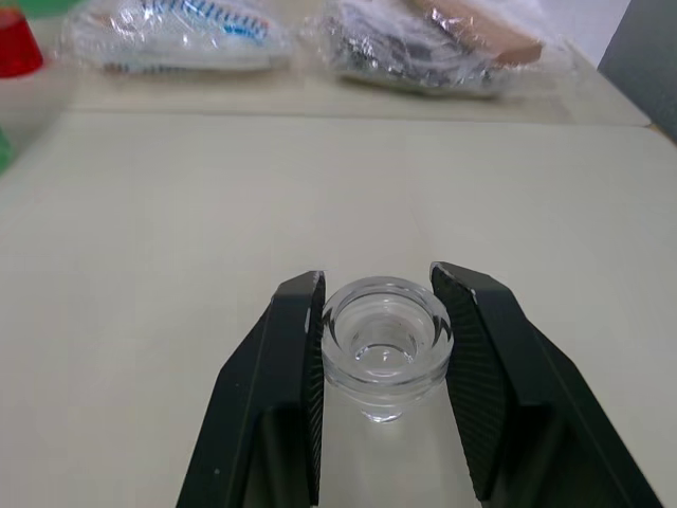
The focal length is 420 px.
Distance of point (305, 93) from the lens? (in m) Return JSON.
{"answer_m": 0.255}
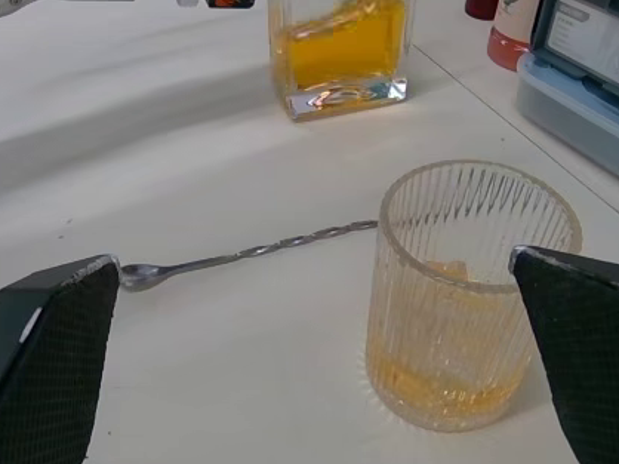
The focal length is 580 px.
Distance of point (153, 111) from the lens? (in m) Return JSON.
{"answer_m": 0.420}
